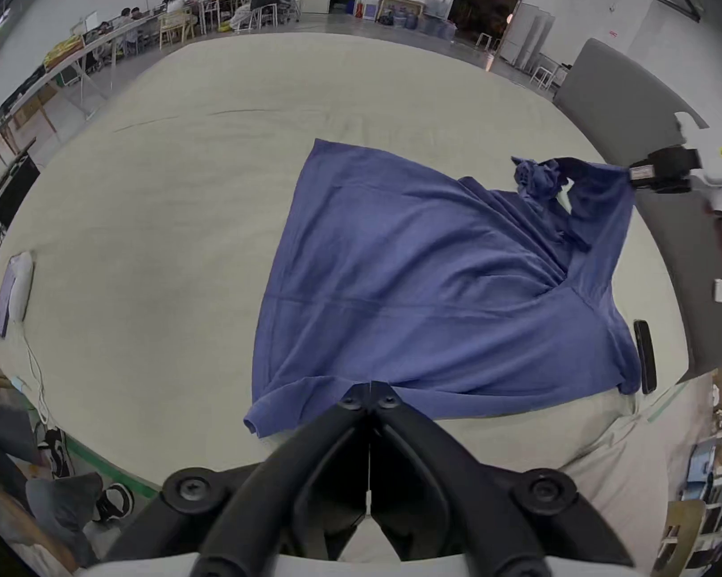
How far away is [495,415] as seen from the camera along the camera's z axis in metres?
0.215

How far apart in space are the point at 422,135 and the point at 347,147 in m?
0.158

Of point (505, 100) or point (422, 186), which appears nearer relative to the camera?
point (422, 186)

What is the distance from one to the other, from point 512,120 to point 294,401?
0.815 metres

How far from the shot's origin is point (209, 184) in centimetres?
28.2

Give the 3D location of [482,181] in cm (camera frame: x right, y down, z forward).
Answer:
(20.0, -17.5, 36.1)

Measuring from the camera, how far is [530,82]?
324.2 centimetres

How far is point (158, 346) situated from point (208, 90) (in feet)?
1.916

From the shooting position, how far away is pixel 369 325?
0.758ft

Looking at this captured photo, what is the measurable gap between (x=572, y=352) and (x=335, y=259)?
0.322 metres

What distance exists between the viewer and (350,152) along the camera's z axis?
1.081 ft

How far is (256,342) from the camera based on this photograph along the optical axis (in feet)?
0.697

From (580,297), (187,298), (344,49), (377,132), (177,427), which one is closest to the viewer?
(177,427)

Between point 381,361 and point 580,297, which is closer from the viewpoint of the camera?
point 381,361

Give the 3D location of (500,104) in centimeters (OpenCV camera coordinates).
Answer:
(43.9, -57.3, 57.6)

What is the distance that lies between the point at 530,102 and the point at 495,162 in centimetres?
76.0

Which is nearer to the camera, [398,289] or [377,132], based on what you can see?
[398,289]

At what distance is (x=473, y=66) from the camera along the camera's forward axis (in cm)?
79.4

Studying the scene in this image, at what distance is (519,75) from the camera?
3.283 meters

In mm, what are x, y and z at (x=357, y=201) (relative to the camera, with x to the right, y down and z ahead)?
(-5, -104, 293)

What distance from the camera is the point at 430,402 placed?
0.209 m

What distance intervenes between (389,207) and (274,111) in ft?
1.011

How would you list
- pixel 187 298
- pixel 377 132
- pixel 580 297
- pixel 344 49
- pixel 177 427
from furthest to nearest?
1. pixel 344 49
2. pixel 377 132
3. pixel 580 297
4. pixel 187 298
5. pixel 177 427
